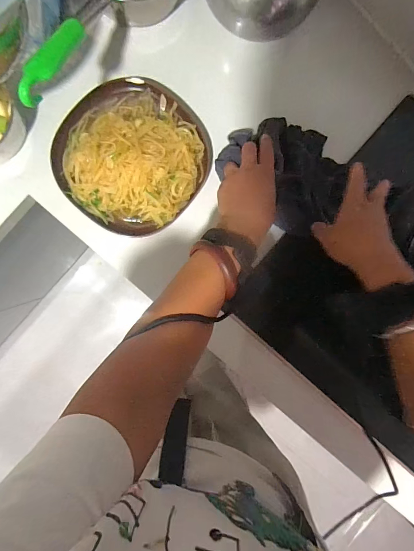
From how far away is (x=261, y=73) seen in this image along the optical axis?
0.508 meters

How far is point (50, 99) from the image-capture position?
46.6 cm

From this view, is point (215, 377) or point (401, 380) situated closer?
point (401, 380)

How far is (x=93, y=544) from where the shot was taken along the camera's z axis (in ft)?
0.575

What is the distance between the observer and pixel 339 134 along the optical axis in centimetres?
50.9

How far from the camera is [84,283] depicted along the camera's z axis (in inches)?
49.94

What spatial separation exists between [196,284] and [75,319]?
3.528ft

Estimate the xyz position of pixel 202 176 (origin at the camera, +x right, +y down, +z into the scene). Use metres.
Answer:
(-0.006, -0.149, 0.480)

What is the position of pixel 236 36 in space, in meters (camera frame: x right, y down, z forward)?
(0.045, -0.366, 0.491)

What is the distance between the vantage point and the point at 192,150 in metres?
0.465

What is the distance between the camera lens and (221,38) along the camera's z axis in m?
0.492

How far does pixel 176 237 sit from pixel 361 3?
0.463 m

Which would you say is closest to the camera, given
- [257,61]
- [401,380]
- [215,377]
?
[401,380]

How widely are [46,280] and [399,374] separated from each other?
105.3 cm

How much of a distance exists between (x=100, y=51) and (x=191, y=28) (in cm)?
14.1

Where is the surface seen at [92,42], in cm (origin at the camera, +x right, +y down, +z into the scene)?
(-16.7, -34.0, 46.9)

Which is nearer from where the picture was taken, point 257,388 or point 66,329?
point 257,388

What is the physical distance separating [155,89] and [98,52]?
0.371 ft

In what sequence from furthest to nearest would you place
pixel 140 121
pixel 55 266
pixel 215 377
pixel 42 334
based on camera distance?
pixel 42 334, pixel 55 266, pixel 215 377, pixel 140 121

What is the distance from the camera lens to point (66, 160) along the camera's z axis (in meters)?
0.456

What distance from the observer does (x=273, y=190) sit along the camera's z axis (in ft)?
1.382

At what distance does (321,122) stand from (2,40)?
16.91 inches

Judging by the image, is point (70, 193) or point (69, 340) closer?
point (70, 193)
